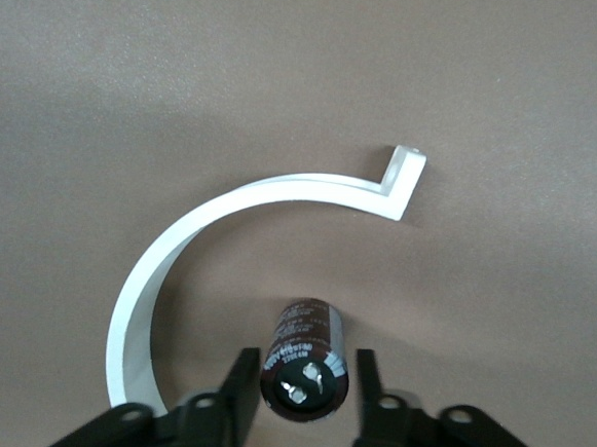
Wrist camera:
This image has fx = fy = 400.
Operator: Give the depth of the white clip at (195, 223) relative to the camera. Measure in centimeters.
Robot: 14.0
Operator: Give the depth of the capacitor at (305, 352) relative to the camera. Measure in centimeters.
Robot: 12.9
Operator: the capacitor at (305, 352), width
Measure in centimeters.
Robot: 2.7
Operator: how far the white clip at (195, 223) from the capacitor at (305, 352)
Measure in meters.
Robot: 0.059
